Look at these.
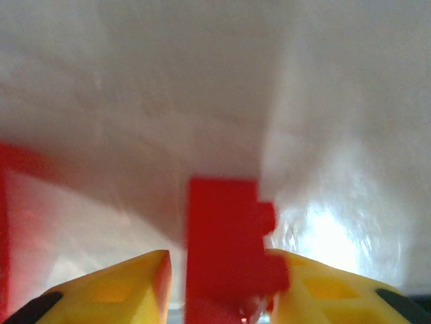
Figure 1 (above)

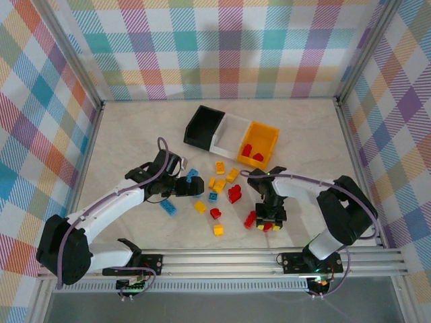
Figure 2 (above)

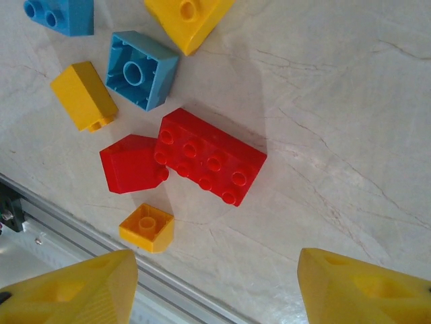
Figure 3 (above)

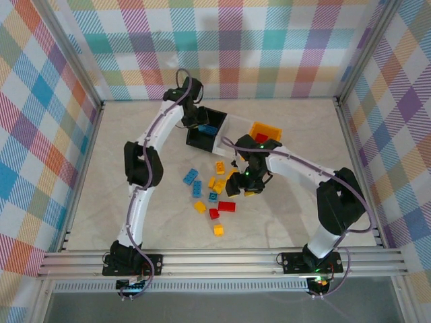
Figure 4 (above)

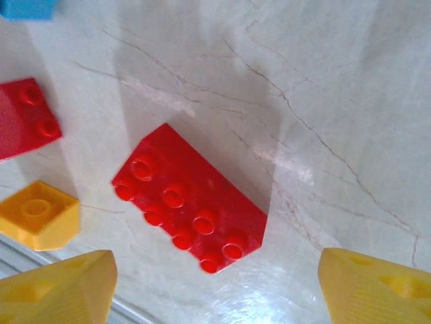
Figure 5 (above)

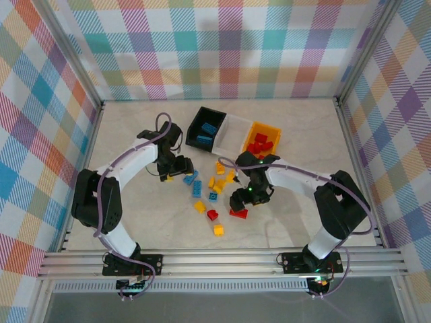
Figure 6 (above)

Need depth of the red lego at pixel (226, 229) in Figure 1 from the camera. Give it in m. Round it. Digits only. 0.08
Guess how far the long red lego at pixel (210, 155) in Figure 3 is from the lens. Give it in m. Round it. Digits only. 0.15
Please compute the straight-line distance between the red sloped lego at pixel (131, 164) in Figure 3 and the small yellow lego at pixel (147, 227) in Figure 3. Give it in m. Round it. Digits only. 0.06
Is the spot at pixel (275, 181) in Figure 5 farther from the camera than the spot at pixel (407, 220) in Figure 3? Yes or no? no
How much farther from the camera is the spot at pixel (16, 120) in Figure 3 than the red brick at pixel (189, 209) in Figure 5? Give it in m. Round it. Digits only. 0.14
